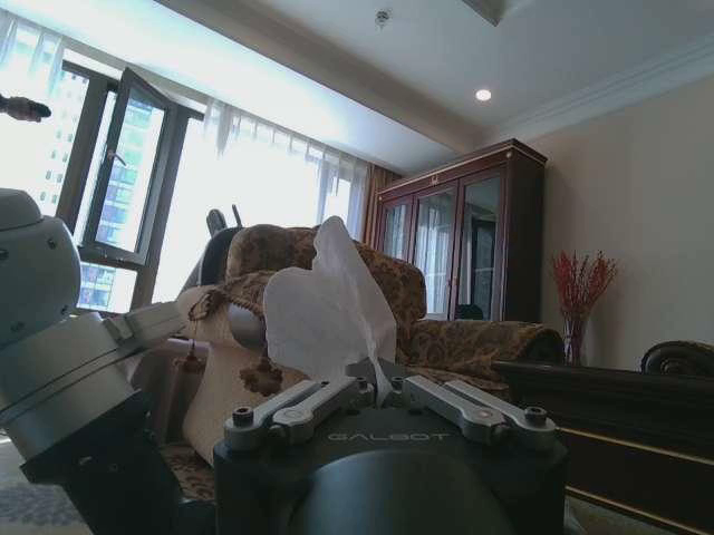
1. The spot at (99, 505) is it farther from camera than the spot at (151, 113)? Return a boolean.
False
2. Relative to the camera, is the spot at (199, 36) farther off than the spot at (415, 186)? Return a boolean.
False
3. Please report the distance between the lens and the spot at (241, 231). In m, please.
Roughly 1.71m
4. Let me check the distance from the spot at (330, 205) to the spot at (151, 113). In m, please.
Roughly 1.70m
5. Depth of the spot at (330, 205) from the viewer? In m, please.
Roughly 4.18m
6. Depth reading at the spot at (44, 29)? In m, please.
Roughly 2.99m
